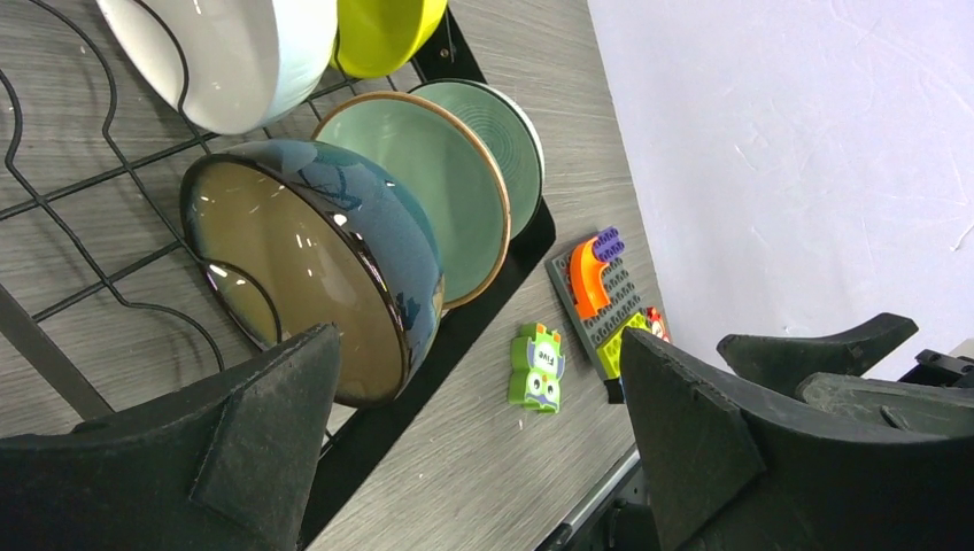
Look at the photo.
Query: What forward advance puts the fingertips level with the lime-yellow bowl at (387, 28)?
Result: 202 mm
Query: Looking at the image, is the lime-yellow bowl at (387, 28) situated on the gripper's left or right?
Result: Left
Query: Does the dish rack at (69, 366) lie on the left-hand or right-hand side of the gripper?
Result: Left
